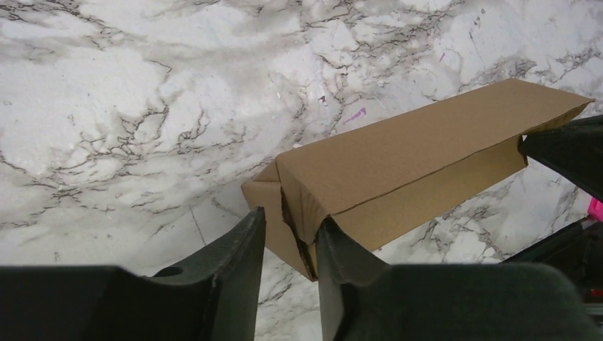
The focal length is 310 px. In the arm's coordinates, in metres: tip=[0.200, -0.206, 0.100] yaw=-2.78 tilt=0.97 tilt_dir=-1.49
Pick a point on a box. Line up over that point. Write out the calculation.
Box: at (386, 174)
Spot straight below the gripper: (287, 212)
Error right in the image: about 0.041 m
Error up in the image: about 0.019 m
Image right, in the arm's axes = (cos(yaw), sin(yaw)) = (cos(-2.78), sin(-2.78)) = (-0.935, -0.354)
Image up, in the arm's axes = (-sin(yaw), cos(yaw)) = (0.354, -0.935)
Move = error right * image right + error up * image up = 0.041 * (-0.935, -0.354) + 0.019 * (0.354, -0.935) = (-0.032, -0.032) m
Goal = tip + move = (0.200, -0.206) + (-0.032, -0.032) = (0.168, -0.238) m
Distance to move = sqrt((-0.032)^2 + (-0.032)^2) = 0.045 m
Already lined up (within 0.02 m)? 0.045 >= 0.02, so no
